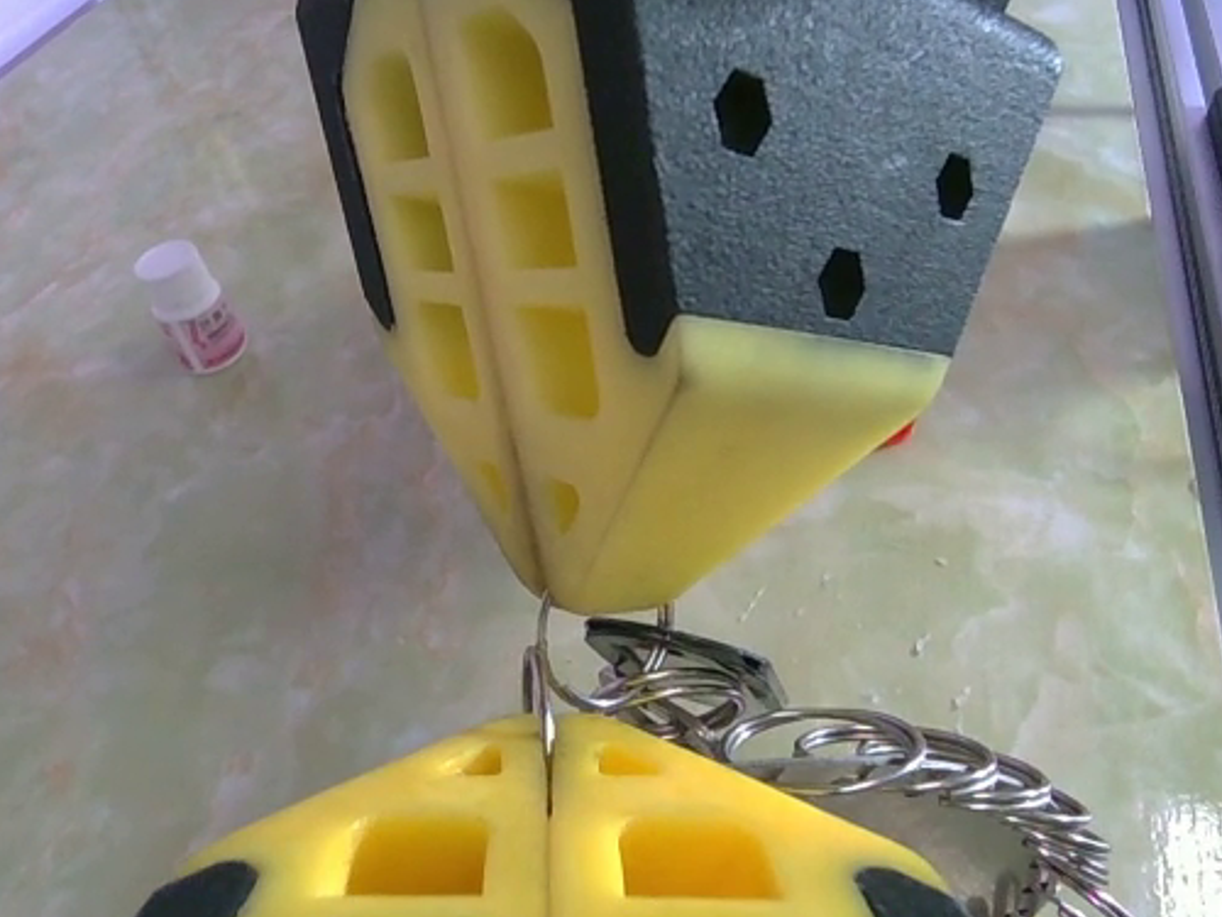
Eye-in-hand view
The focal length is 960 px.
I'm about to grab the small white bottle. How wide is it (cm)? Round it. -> 3 centimeters
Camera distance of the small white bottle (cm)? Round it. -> 38 centimeters
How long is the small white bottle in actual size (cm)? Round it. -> 6 centimeters
